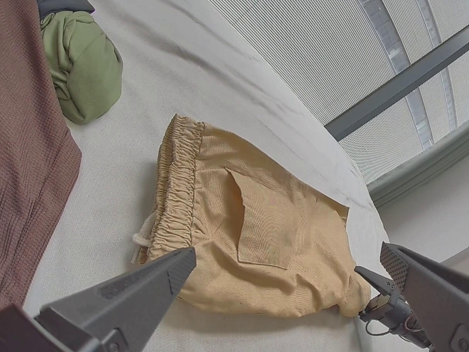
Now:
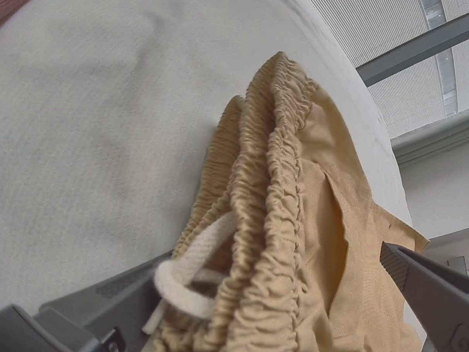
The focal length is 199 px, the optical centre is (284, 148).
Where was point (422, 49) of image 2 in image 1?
[391, 93]
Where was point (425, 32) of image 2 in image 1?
[393, 77]
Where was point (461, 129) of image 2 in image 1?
[439, 157]
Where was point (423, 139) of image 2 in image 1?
[404, 173]
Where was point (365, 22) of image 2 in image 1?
[336, 76]
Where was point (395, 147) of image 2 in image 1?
[379, 185]
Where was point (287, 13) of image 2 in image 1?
[260, 103]
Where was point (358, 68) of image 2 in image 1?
[334, 118]
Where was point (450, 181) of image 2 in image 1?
[437, 208]
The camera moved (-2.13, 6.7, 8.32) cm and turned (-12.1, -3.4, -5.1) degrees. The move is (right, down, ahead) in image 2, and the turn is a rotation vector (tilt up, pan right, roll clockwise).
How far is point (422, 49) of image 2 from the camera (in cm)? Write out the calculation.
Match in image 1: (391, 93)
Lens distortion: too large to triangulate
Estimated depth ≈ 104.5 cm
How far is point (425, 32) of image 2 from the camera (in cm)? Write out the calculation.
Match in image 1: (393, 77)
Lens distortion: too large to triangulate
Estimated depth ≈ 104.0 cm
